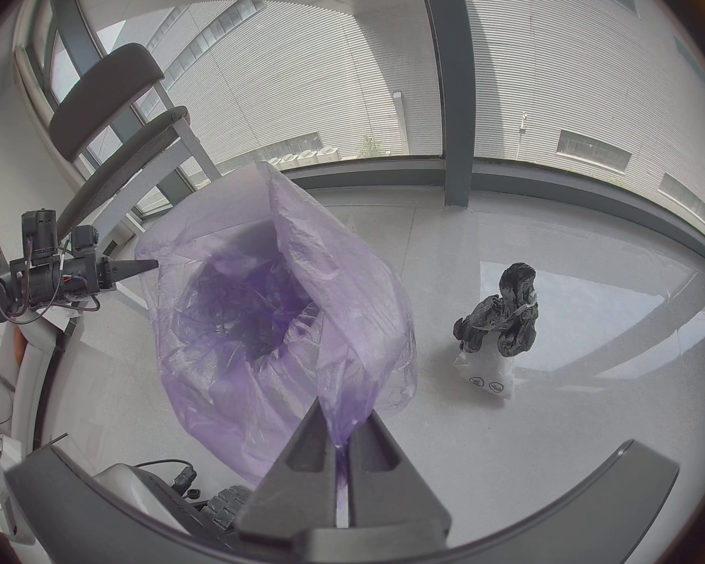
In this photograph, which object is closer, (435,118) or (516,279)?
(516,279)

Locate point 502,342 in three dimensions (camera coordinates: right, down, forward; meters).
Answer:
(0.178, 0.071, 0.214)

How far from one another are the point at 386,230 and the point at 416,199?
0.483 feet

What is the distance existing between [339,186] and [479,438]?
2.513ft

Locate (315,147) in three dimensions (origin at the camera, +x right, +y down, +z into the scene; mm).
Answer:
(-128, -485, 671)

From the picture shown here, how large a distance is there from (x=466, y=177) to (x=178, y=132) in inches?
23.72

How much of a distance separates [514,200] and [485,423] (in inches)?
21.61

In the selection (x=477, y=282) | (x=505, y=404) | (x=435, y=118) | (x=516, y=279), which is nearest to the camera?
(x=516, y=279)

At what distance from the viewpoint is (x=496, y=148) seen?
46.9 centimetres

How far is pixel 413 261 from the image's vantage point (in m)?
0.46

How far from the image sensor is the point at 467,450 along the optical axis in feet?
0.78

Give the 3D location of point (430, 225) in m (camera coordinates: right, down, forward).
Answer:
(0.197, -0.142, 0.505)

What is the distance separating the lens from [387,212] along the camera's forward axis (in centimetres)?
57.0

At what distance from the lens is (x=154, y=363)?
475mm

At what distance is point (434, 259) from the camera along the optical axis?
17.50 inches

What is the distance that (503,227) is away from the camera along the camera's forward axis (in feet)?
1.45

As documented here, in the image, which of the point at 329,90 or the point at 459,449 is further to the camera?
the point at 329,90

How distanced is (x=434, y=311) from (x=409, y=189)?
1.330ft

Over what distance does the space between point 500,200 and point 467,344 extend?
45.1cm

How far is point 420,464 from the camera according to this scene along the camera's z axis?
244mm

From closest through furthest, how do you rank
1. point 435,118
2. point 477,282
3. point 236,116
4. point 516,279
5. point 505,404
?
point 516,279, point 505,404, point 477,282, point 435,118, point 236,116

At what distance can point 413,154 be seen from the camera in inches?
23.20

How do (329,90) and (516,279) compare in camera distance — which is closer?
(516,279)
